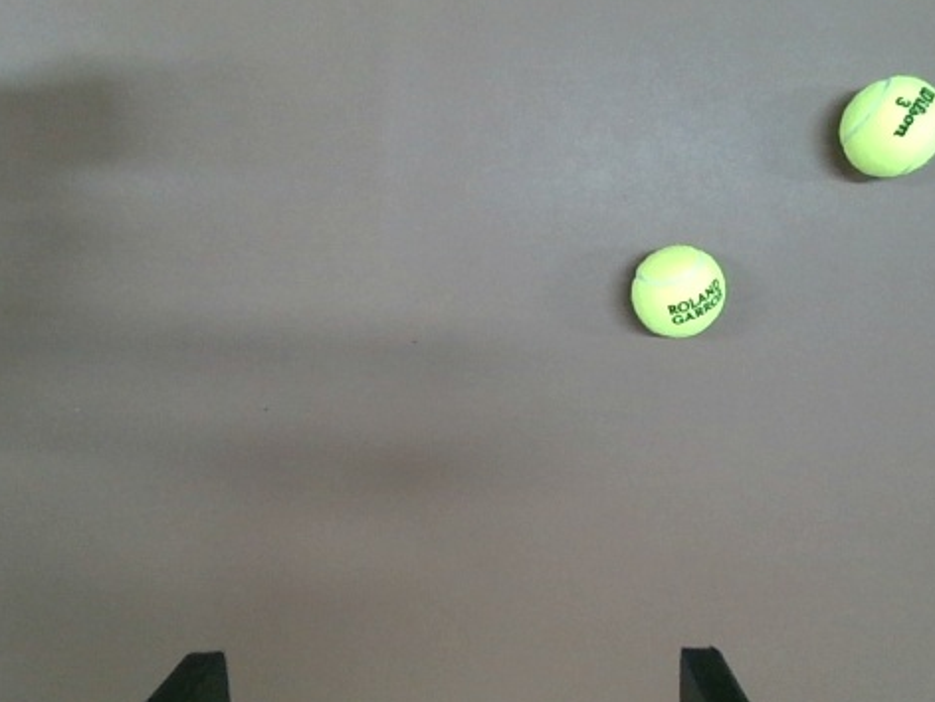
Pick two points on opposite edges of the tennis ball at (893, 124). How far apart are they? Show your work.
Actual size ≈ 6.7 cm
Opposite edges: (893, 76), (893, 175)
Size in pixels = 175 − 76 = 99 px
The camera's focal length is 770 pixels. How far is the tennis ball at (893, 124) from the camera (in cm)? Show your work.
Distance from the camera = focal length × actual size ÷ size in pixels = 770 × 6.7 ÷ 99 = 52.1 cm
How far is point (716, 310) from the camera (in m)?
0.561
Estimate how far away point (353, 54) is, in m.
0.581
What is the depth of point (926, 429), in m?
0.624
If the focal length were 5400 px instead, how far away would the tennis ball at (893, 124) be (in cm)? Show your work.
Distance from the camera = focal length × actual size ÷ size in pixels = 5400 × 6.7 ÷ 99 = 365.5 cm
